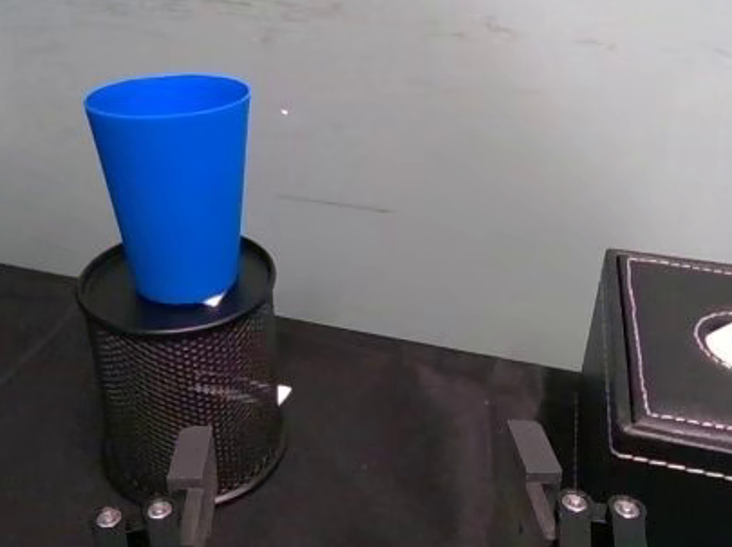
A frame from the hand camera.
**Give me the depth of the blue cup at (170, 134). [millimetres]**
248 mm

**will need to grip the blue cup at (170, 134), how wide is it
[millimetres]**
50 mm

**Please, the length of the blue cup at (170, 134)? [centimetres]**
9.5 cm

